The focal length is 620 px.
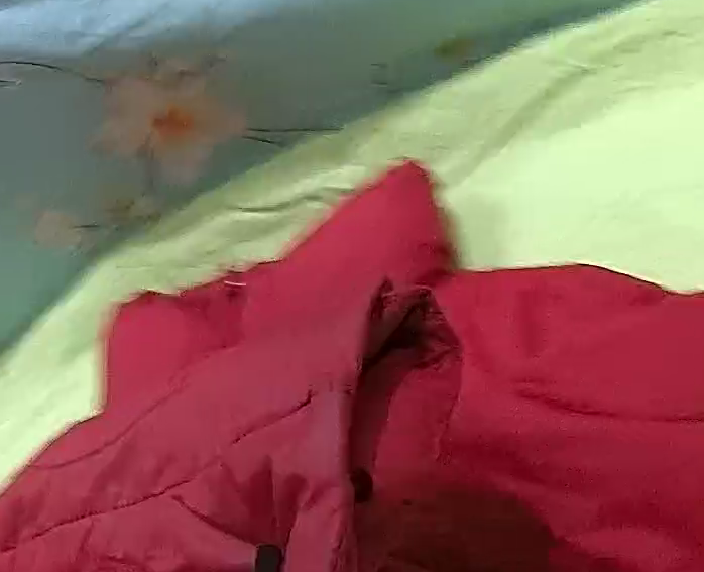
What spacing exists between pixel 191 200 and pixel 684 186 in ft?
1.131

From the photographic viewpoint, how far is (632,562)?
14.3 centimetres

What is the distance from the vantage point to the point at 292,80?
0.395m

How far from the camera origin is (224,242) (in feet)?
1.476

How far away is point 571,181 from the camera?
1.057 ft

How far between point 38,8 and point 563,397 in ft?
1.296

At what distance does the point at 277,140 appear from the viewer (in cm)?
43.3

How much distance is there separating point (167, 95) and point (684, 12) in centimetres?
33.7

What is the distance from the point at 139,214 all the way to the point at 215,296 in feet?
0.409

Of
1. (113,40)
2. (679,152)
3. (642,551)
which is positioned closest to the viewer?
(642,551)

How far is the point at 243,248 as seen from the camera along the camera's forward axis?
445 mm

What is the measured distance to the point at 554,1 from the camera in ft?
1.140

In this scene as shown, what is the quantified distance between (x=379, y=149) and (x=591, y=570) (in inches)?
12.17

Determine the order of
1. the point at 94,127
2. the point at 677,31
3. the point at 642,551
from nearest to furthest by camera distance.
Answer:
the point at 642,551 < the point at 677,31 < the point at 94,127

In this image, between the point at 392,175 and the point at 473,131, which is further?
the point at 473,131

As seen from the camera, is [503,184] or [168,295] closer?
[503,184]

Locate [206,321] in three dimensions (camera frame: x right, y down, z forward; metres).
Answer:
(-0.091, 0.021, 0.382)

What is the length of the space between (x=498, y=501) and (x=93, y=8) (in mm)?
374

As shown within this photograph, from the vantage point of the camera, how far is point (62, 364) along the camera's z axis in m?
0.512

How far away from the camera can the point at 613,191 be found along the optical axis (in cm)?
30.0

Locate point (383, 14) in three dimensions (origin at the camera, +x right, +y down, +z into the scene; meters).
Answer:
(0.022, -0.169, 0.359)

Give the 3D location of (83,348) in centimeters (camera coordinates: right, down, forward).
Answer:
(-23.2, 4.9, 50.1)

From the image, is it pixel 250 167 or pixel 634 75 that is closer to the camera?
pixel 634 75
